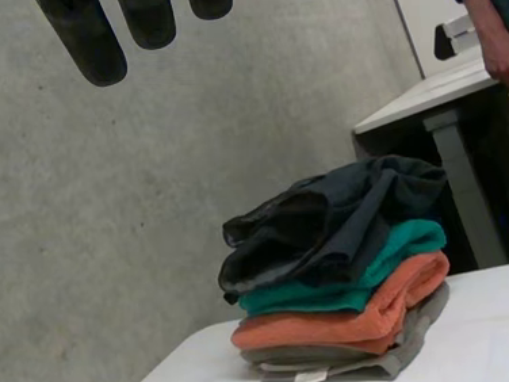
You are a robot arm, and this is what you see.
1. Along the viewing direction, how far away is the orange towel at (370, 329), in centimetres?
The depth is 51.7cm.
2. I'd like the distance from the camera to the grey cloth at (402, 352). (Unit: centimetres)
About 55.1cm.
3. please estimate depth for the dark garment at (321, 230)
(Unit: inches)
About 21.8in from the camera.
